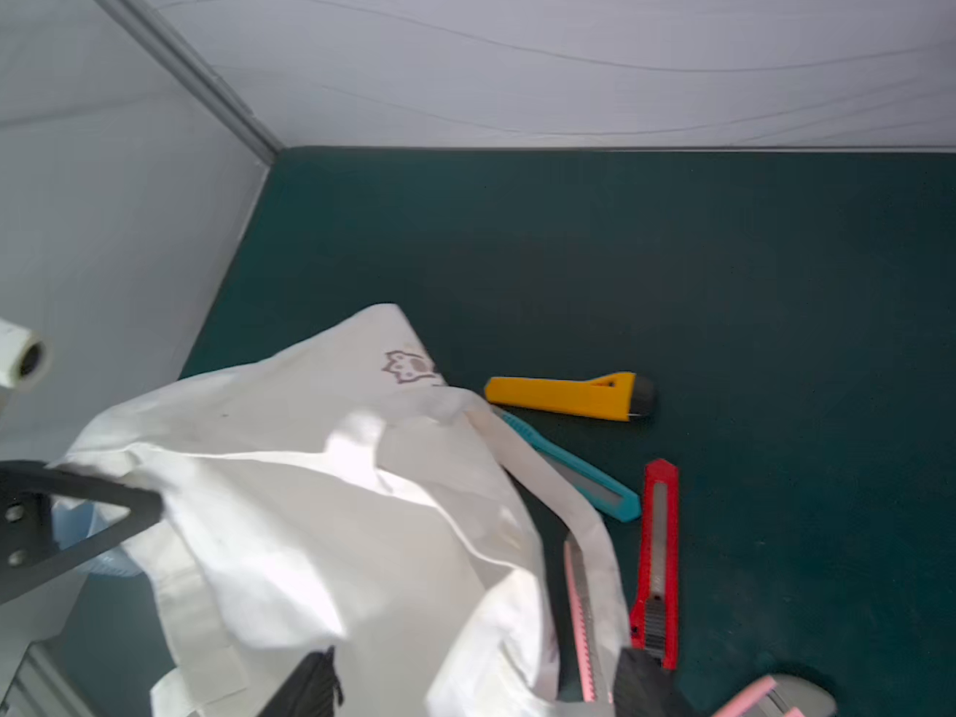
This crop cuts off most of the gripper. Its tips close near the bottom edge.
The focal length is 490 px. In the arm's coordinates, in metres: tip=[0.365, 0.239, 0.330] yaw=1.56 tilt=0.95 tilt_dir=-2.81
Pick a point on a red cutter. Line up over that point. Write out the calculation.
Red cutter: at (656, 601)
Where the gripper would land: (638, 650)
Error right in the picture ~ 0.018 m
Error up in the picture ~ 0.031 m
Picture right, in the arm's axes = (cos(yaw), sin(yaw)) = (cos(1.56), sin(1.56)) = (0.011, 1.000)
Picture up, in the arm's axes = (-sin(yaw), cos(yaw)) = (-1.000, 0.011)
Move = error right * picture right + error up * picture up = 0.018 * (0.011, 1.000) + 0.031 * (-1.000, 0.011) = (-0.031, 0.018) m
Target = tip + move = (0.365, 0.239) + (-0.031, 0.018) = (0.334, 0.257) m
Length of the move = sqrt((-0.031)**2 + 0.018**2) = 0.036 m
Lined up to begin with (within 0.02 m)? 0.036 >= 0.02, so no
